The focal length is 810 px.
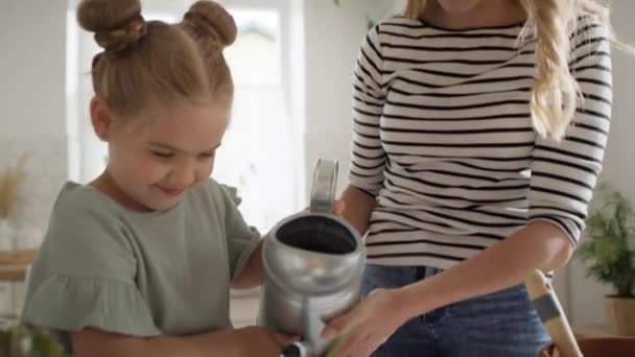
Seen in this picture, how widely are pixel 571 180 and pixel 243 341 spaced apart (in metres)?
0.44

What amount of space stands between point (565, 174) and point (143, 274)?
50 cm

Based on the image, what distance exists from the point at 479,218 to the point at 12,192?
2.40 m

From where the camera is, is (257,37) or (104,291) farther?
(257,37)

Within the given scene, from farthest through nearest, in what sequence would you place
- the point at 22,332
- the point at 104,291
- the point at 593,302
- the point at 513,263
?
the point at 593,302 → the point at 513,263 → the point at 104,291 → the point at 22,332

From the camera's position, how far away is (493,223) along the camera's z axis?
3.36 ft

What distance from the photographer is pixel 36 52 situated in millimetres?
3033

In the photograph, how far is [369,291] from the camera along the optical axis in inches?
43.6

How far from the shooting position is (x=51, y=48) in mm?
3043

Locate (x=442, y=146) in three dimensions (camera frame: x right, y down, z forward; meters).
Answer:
(0.16, -0.04, 1.04)

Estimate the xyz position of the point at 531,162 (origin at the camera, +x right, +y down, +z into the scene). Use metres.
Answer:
(0.27, -0.02, 1.01)

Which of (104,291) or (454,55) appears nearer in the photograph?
(104,291)

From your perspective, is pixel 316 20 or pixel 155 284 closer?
pixel 155 284

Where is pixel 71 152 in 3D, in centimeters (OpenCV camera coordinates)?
(-94, -10, 310)

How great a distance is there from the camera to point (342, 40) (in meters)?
3.29

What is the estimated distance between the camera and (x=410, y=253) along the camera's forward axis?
1.05 metres

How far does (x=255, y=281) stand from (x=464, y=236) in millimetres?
279

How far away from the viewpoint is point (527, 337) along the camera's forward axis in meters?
1.01

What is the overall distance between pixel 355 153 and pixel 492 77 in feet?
0.80

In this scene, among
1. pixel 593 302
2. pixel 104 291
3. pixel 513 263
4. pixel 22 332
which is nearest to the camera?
pixel 22 332

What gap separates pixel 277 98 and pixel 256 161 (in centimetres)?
28

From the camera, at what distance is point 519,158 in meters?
1.01

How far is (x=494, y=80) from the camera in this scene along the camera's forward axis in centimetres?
102
